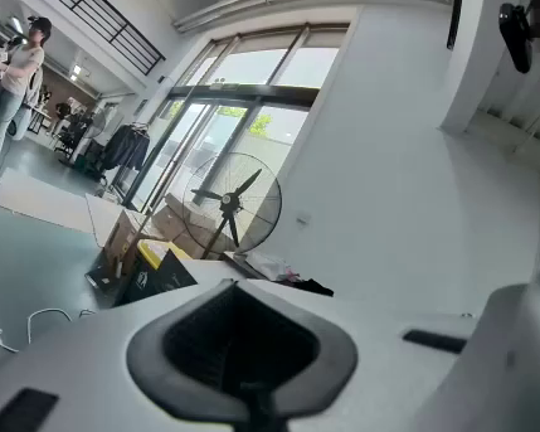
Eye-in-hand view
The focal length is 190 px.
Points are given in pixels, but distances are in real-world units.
the spot at (137, 181) to the spot at (280, 281) straight line	3.3m
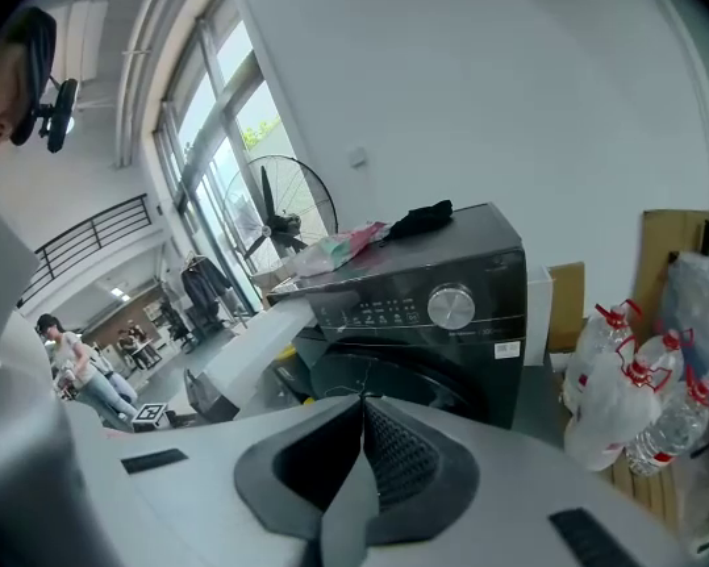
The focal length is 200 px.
the spot at (340, 374) to the spot at (287, 404) straight line	1.1m
